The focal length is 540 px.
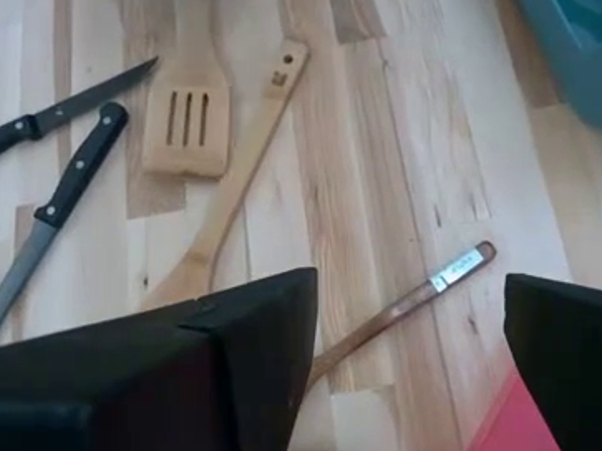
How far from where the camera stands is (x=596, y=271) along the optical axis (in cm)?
34.9

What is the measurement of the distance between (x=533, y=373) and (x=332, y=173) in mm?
314

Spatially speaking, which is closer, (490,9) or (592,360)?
(592,360)

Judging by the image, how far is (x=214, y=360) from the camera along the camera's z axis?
6.0 centimetres

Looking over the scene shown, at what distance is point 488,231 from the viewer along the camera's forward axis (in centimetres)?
36.9

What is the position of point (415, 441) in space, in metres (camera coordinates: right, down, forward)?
(0.074, 0.139, 0.345)

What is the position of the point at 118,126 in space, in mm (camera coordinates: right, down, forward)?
(-140, -77, 436)

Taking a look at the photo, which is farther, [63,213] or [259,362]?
[63,213]

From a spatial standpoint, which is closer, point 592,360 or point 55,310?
point 592,360

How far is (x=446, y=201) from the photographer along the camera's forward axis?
1.247 ft

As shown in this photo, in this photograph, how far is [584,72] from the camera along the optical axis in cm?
32.1

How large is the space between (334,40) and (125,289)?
0.813ft

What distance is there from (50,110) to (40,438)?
18.15 inches

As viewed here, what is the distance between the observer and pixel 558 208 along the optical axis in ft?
1.194

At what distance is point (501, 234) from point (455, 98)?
0.111m

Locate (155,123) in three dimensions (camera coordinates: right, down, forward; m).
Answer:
(-0.111, -0.080, 0.432)

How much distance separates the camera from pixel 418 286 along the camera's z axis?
1.200 ft

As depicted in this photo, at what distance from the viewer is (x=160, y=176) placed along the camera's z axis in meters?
0.425

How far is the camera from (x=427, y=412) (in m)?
0.348

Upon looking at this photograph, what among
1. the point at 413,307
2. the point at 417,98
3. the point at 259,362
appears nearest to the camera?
the point at 259,362

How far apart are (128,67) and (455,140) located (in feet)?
0.893

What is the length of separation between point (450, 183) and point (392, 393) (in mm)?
152

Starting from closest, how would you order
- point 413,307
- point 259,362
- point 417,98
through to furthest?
point 259,362, point 413,307, point 417,98
